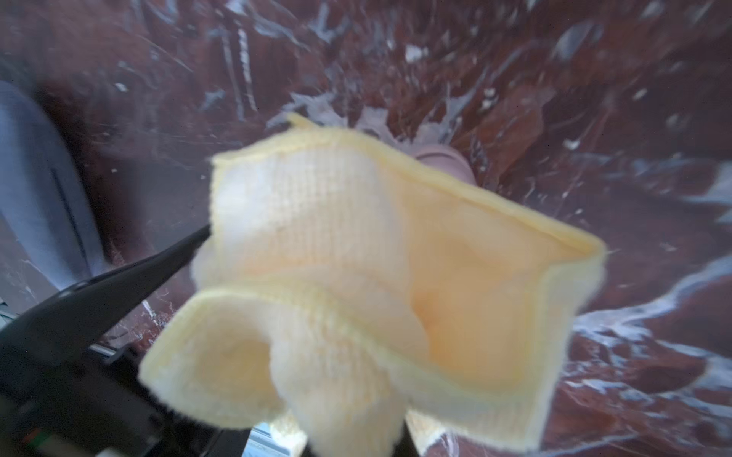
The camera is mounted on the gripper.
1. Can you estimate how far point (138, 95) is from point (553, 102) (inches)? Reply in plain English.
The distance is about 8.3 in.
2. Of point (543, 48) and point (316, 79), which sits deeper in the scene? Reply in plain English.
Point (316, 79) is the farther one.
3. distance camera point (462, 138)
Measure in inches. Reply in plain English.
The depth is 4.2 in.
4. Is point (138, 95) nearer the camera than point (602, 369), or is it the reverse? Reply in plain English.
Point (602, 369), I think.
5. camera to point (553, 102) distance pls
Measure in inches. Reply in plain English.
I'd estimate 3.7 in.
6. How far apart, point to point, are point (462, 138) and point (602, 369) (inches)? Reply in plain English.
Looks like 5.3 in.
